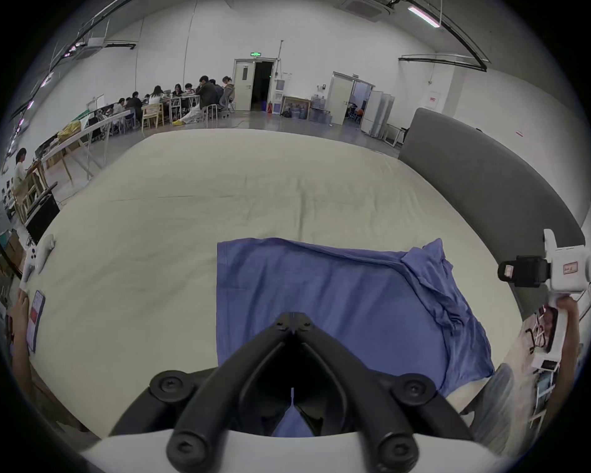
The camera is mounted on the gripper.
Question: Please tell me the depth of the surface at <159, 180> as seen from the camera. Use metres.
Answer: 0.451 meters

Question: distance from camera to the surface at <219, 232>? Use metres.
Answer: 0.340 meters

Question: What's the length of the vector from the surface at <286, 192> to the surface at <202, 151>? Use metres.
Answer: 0.489 meters

